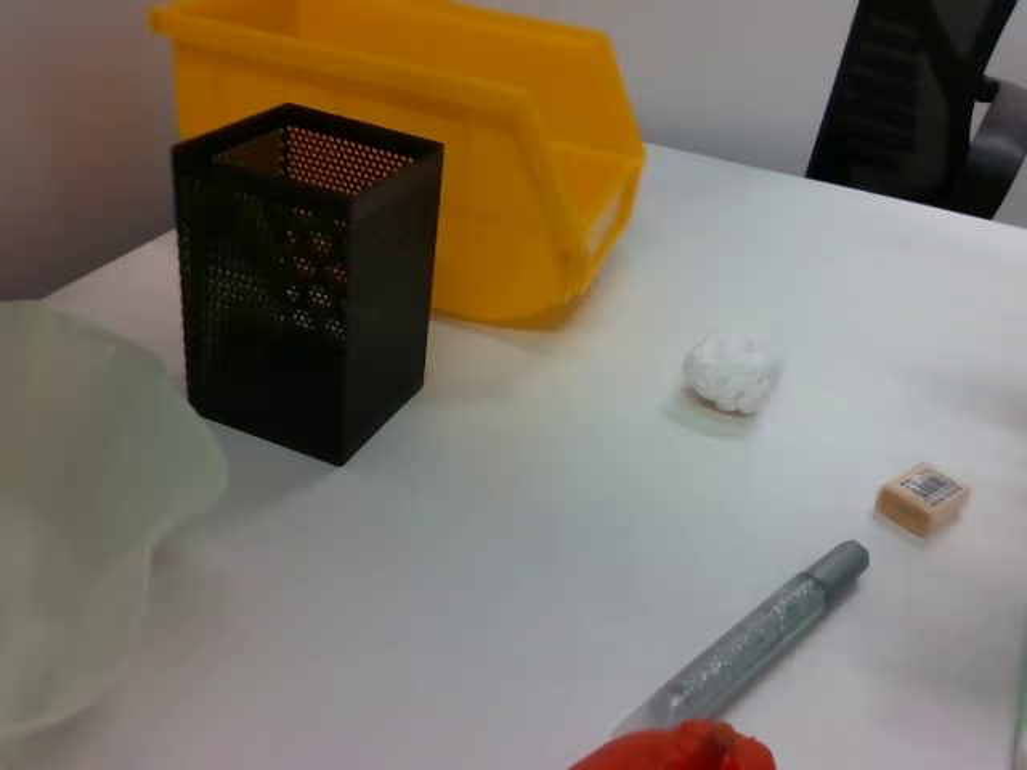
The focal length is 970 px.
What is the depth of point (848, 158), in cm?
155.5
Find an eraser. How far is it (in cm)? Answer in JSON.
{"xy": [925, 498], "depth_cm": 37.9}
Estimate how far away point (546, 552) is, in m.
0.344
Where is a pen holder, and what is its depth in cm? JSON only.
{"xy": [308, 207], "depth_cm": 31.9}
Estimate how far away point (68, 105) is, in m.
0.506
